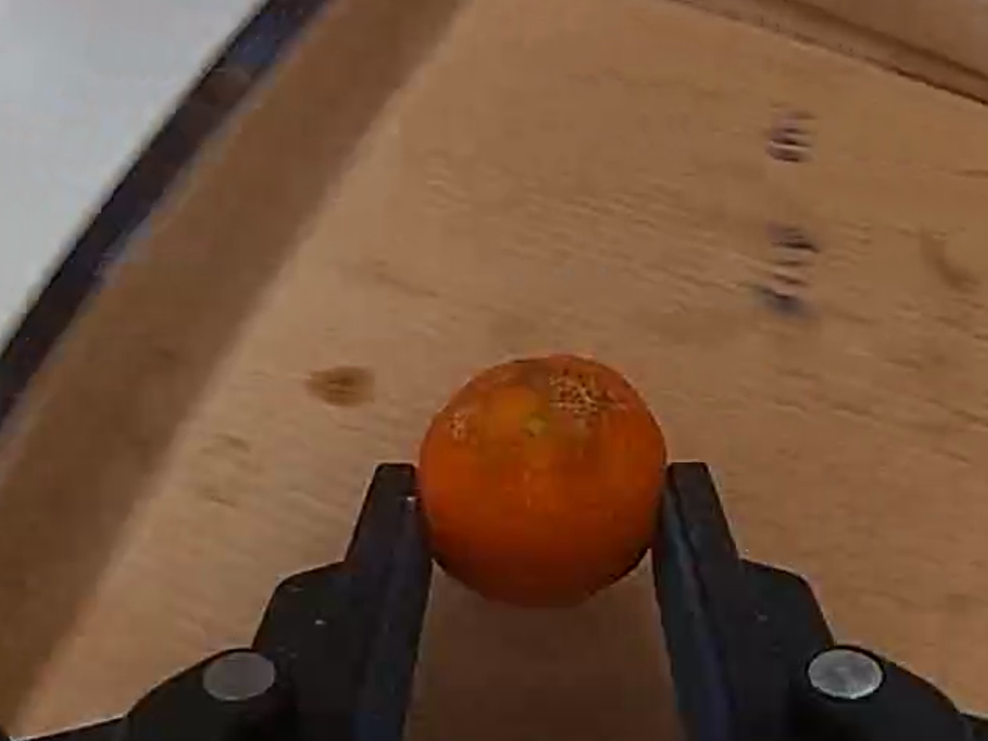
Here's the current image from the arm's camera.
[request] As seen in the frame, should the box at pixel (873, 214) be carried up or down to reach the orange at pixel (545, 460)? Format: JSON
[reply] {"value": "down"}
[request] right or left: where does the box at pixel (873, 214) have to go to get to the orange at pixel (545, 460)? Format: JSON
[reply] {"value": "left"}
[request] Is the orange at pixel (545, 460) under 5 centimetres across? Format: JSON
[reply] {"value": true}
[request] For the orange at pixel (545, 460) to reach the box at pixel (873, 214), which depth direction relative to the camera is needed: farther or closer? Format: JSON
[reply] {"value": "farther"}
